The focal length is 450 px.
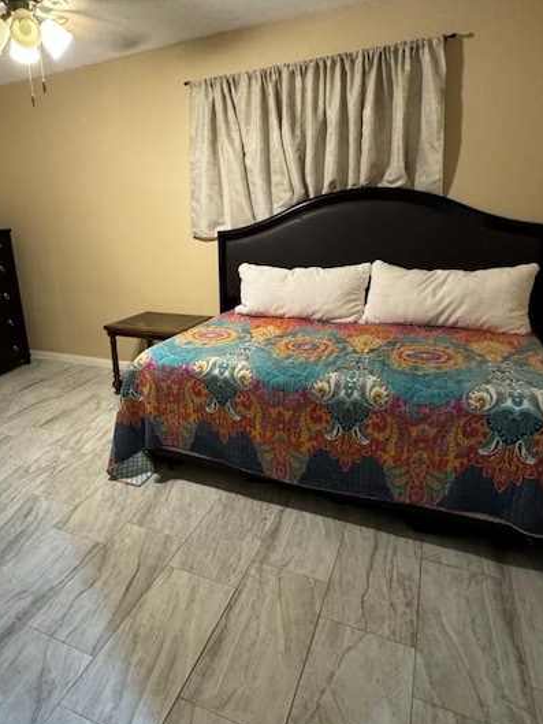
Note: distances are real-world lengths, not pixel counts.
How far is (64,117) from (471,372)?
11.4 feet

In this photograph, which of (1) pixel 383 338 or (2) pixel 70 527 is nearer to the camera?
(2) pixel 70 527

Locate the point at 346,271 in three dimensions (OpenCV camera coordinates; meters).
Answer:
(0.42, -0.54, 2.79)

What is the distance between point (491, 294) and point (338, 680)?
1.97 meters

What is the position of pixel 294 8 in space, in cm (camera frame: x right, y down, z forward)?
(11, -207, 269)

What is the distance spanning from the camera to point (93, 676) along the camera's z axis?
1243 millimetres

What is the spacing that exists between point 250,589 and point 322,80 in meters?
2.79

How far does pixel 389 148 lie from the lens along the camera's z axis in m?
2.81

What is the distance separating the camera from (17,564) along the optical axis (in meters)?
1.64

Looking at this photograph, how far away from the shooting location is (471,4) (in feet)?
8.40

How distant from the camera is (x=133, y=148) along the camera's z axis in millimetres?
3286

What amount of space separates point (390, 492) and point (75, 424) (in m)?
1.99

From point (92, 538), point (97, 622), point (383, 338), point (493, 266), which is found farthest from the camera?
point (493, 266)

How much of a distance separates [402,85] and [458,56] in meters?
0.31

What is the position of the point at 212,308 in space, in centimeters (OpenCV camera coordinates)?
(-47, -41, 343)

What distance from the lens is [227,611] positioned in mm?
1501

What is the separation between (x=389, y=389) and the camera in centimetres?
178

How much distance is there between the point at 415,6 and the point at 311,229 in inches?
50.0

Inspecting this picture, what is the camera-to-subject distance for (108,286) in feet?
12.1

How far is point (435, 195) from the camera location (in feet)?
9.12

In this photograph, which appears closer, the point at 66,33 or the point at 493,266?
the point at 66,33

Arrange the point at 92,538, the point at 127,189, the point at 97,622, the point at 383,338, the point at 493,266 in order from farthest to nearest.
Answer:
the point at 127,189, the point at 493,266, the point at 383,338, the point at 92,538, the point at 97,622

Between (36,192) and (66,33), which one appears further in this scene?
(36,192)
